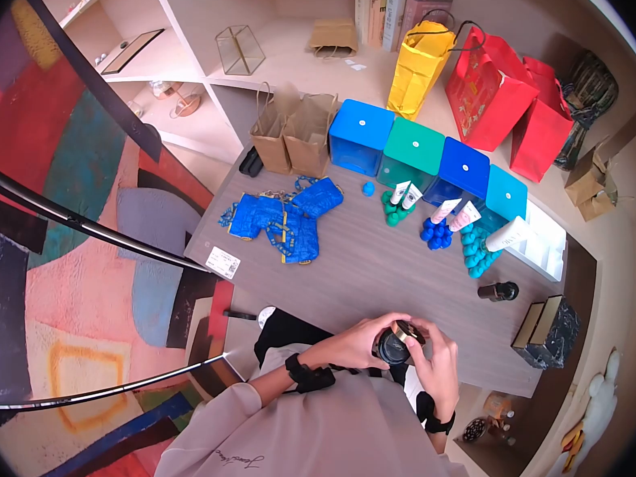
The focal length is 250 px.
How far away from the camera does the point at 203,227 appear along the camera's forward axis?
0.578 metres

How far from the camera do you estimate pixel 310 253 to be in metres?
0.516

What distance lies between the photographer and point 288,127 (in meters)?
0.468

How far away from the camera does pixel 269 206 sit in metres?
0.540

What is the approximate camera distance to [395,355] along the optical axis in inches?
15.48

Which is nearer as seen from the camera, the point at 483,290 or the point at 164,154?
the point at 483,290

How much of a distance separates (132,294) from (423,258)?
0.728 meters

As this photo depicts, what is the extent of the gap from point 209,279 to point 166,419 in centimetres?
57.8

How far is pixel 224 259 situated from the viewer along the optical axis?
0.550 meters

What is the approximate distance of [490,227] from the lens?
1.653 feet

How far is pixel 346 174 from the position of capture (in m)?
0.582

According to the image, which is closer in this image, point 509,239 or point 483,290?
point 509,239

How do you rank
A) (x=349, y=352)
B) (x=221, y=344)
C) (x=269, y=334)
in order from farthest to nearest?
(x=221, y=344) → (x=269, y=334) → (x=349, y=352)

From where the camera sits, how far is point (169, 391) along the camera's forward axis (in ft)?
1.904

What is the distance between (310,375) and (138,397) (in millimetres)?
543

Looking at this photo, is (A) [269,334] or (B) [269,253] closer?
(B) [269,253]

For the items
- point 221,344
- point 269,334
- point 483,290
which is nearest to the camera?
point 483,290

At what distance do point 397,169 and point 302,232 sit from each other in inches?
10.85

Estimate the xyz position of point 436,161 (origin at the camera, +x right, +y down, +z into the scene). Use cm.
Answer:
(24.3, -15.7, 45.1)

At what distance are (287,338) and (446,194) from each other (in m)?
0.583

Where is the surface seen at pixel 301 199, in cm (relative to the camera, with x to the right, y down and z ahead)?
(-3.6, -8.5, 54.3)

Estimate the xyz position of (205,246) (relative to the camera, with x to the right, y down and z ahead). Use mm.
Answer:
(-275, 21, 563)

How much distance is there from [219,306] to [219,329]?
131 millimetres
